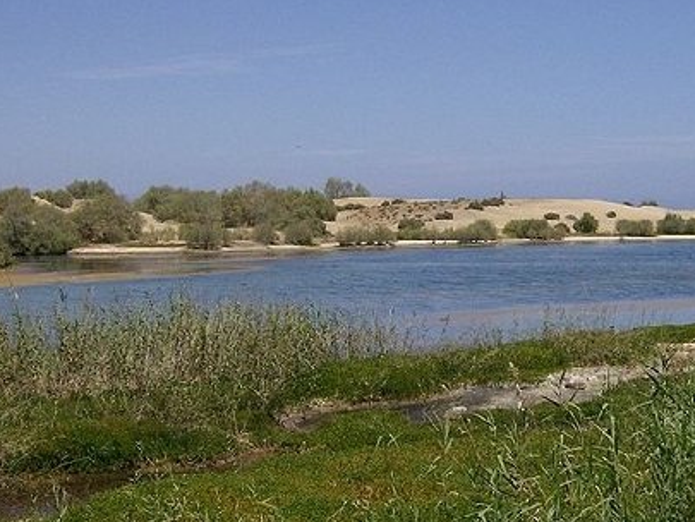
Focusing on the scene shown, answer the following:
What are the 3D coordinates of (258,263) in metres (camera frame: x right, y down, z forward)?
(-3.62, 0.12, 50.01)

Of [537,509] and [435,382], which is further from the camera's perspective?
[435,382]

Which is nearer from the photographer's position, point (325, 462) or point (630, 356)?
point (325, 462)

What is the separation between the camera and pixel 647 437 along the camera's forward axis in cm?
649

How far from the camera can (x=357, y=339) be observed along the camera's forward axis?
772 inches

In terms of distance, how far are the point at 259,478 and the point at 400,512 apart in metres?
2.28

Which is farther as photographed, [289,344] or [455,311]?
[455,311]

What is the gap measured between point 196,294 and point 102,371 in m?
15.7

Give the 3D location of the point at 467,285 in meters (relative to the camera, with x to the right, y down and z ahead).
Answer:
(3.89, 0.81, 39.25)

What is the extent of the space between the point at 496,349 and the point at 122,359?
235 inches

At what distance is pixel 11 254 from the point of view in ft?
162

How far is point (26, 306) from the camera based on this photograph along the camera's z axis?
1159 inches

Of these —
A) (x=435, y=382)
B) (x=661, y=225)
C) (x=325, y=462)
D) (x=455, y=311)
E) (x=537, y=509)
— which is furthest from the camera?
(x=661, y=225)

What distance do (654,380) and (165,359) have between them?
10.9 meters

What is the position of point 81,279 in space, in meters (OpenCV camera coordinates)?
(-8.68, 0.61, 40.59)

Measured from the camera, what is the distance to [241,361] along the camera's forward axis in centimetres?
1697

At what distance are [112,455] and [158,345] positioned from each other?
11.1 feet

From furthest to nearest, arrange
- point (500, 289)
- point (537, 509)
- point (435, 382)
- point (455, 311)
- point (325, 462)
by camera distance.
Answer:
point (500, 289) > point (455, 311) > point (435, 382) > point (325, 462) > point (537, 509)

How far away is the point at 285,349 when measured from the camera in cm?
1766

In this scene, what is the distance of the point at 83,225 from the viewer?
199 feet

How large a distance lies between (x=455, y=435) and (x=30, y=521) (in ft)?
17.2

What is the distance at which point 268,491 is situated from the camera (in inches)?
434

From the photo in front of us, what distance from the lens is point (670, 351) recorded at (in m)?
7.30
